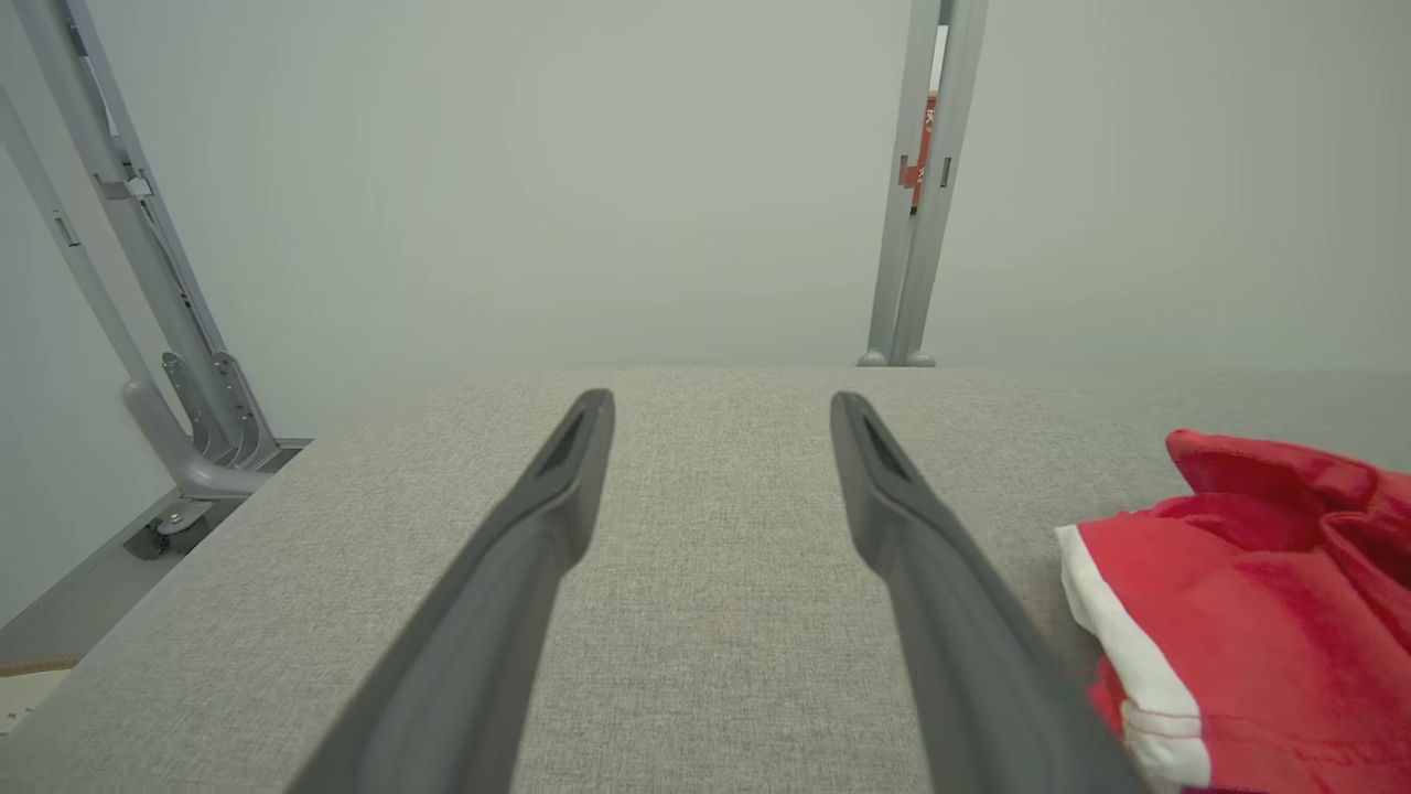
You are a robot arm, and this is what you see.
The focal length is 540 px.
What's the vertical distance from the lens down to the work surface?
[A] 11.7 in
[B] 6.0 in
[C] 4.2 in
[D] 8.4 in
[D]
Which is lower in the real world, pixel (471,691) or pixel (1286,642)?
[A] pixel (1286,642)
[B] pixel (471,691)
[A]
